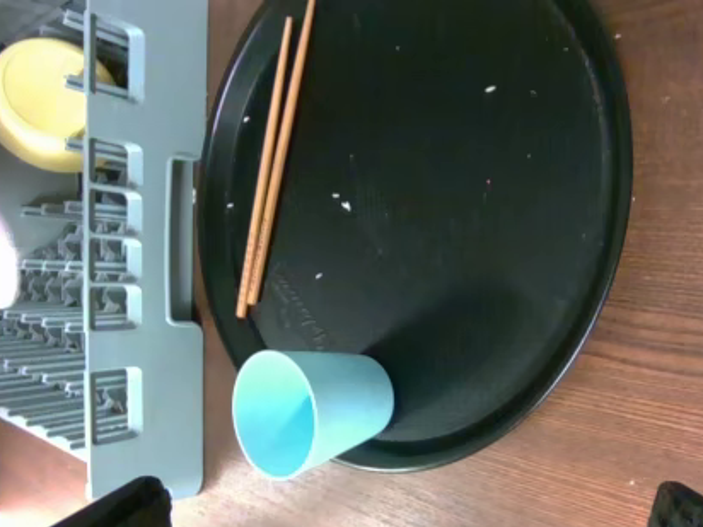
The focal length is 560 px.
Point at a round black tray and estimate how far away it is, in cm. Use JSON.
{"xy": [447, 244], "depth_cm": 34.9}
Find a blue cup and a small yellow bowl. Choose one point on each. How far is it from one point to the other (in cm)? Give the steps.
Blue cup: pixel (314, 399), depth ≈ 30.4 cm
Small yellow bowl: pixel (33, 110), depth ≈ 47.2 cm
Difference in the image plane ≈ 34.9 cm
Depth difference = 47.2 - 30.4 = 16.8 cm
Straight-line distance = √(difference in the image plane² + depth difference²) = √(34.9² + 16.8²) = 38.7 cm
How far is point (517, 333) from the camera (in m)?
0.320
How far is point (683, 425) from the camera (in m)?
0.272
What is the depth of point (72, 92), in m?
0.486
